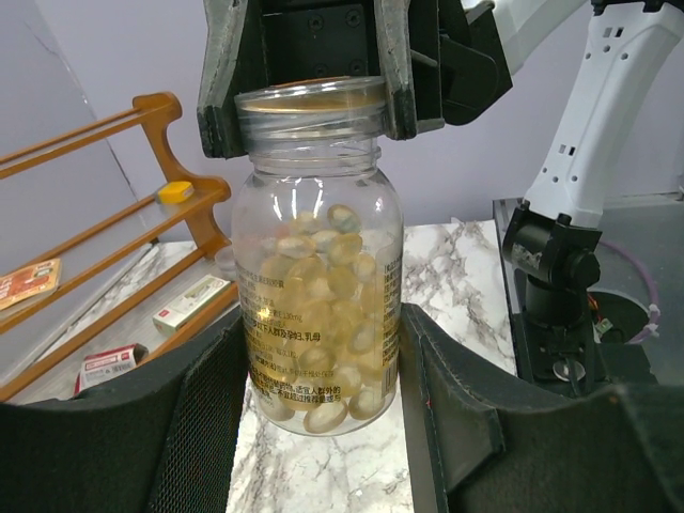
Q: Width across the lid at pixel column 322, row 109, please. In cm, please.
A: 1.3 cm
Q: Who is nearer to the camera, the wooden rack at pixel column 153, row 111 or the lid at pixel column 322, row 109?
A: the lid
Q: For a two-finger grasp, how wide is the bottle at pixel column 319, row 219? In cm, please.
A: 4.5 cm
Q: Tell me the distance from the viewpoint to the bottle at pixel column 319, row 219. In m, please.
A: 0.102 m
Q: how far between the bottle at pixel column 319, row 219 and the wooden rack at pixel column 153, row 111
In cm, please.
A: 60.8 cm
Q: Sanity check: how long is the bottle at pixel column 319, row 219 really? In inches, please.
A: 3.8 in
